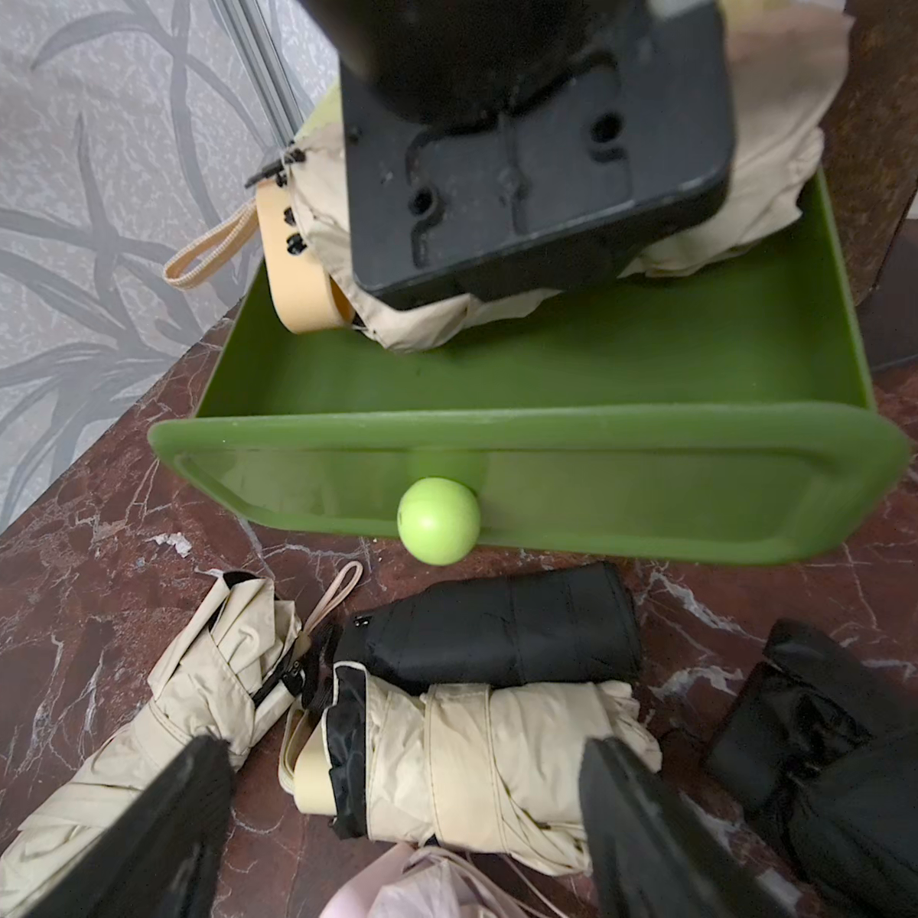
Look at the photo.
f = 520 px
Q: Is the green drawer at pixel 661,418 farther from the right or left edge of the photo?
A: left
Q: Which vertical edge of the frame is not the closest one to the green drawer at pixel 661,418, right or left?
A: left
